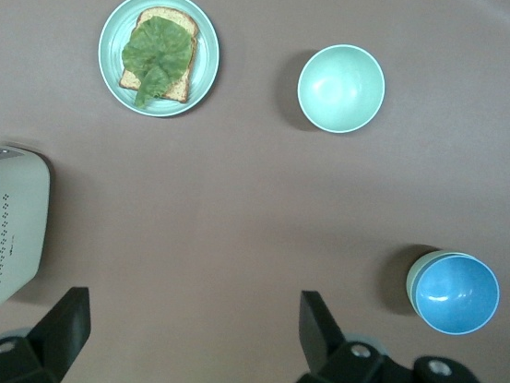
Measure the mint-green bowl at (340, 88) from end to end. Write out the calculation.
True size ~ 13.6 cm
Edge pixels: (341, 44), (341, 132)
Size in the image = 132 - 44 = 88 px
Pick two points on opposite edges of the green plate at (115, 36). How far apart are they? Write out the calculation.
True size ~ 19.9 cm
Edge pixels: (99, 54), (219, 54)
Size in the image = 219 - 99 = 120 px
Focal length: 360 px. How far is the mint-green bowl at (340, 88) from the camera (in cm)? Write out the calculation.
Distance from the camera = focal length * true size / size in the image = 360 * 13.6 / 88 = 55.6 cm
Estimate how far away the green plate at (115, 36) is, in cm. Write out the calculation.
Distance from the camera = focal length * true size / size in the image = 360 * 19.9 / 120 = 59.7 cm
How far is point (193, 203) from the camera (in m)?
0.64
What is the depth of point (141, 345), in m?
0.69
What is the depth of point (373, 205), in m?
0.63
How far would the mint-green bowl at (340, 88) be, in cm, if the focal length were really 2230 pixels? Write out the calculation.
Distance from the camera = focal length * true size / size in the image = 2230 * 13.6 / 88 = 344.6 cm
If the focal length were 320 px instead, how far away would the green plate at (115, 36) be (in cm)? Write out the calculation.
Distance from the camera = focal length * true size / size in the image = 320 * 19.9 / 120 = 53.1 cm
